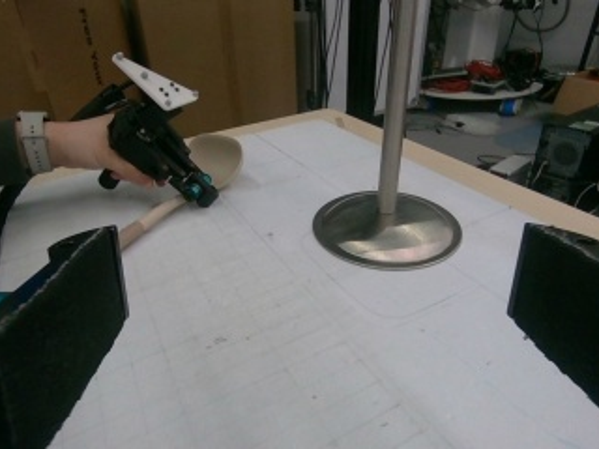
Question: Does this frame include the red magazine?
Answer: no

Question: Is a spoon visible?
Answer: yes

